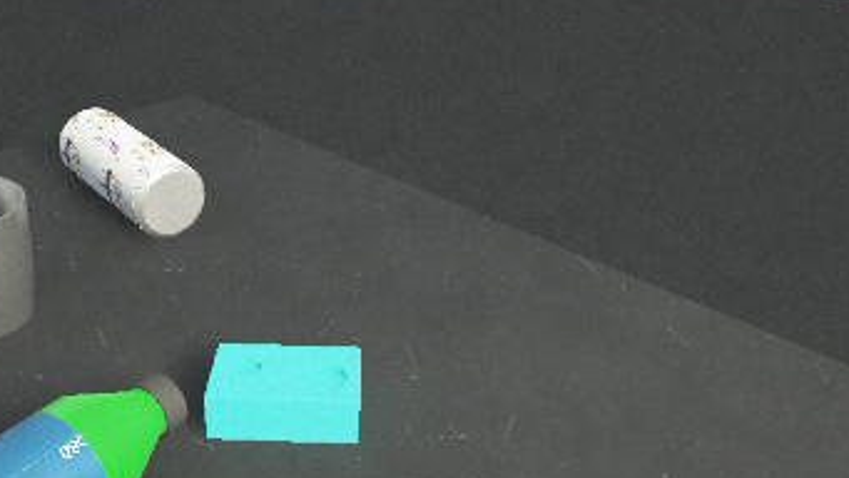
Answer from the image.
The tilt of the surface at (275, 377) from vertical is 89 degrees.
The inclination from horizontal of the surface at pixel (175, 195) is 90 degrees.
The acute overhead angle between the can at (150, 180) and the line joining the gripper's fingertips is 55 degrees.
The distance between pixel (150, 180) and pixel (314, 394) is 9.4 in.
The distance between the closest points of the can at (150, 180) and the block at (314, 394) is 6.7 in.
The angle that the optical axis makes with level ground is 28 degrees.
